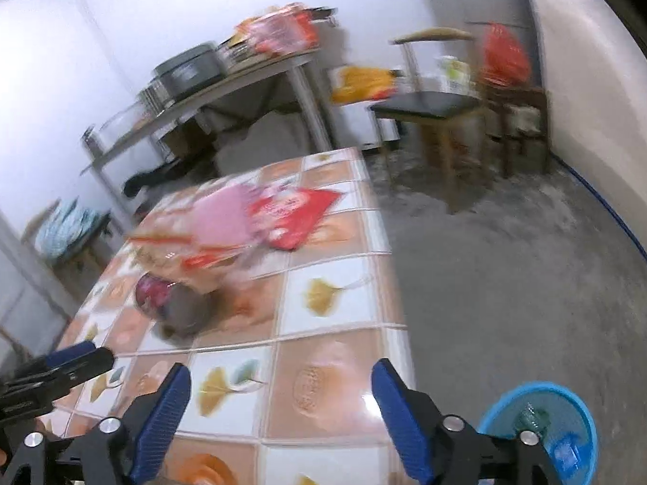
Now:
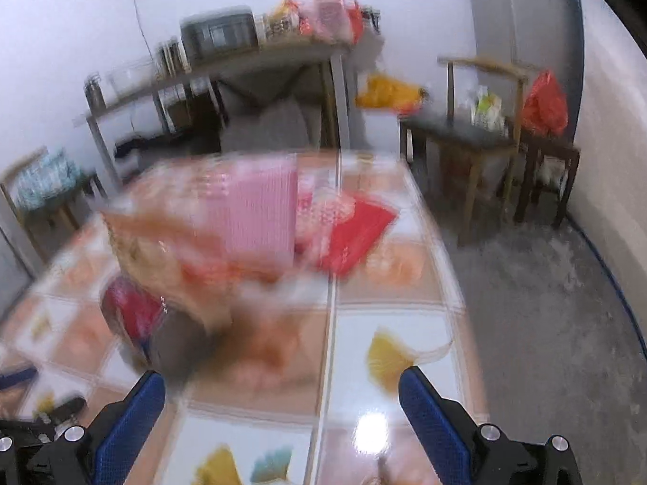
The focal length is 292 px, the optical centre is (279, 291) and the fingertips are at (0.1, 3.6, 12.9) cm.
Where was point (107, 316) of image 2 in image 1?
[140, 304]
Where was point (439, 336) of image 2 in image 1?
[359, 272]
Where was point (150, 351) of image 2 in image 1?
[169, 314]
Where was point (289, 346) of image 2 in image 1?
[257, 300]
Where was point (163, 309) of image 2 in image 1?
[174, 285]
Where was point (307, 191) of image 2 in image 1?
[269, 195]
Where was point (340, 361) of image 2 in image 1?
[289, 301]
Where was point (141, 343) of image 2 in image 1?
[162, 311]
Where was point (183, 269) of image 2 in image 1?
[182, 263]
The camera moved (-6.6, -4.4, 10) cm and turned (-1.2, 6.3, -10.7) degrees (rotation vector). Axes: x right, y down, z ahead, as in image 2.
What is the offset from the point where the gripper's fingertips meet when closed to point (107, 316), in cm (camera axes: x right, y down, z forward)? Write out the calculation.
Same point in image 1: (140, 304)
Lens distortion: too large to triangulate
Estimated depth ≈ 19.6 cm
Right of the camera ≈ -13.2 cm
Down from the camera ≈ 2.0 cm
Offset = (right, down, depth) − fingertips = (-13.2, 2.0, 19.6) − (0.1, 3.6, 12.9) = (-13.3, -1.6, 6.7) cm
Between the fingers? no
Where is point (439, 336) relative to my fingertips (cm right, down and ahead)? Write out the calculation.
Same point in image 1: (359, 272)
Lens distortion: too large to triangulate
Estimated depth ≈ 18.9 cm
Right of the camera ≈ 11.7 cm
Down from the camera ≈ 3.3 cm
Offset = (right, down, depth) − fingertips = (11.7, 3.3, 18.9) − (0.1, 3.6, 12.9) = (11.6, -0.3, 6.0) cm
Between the fingers? no
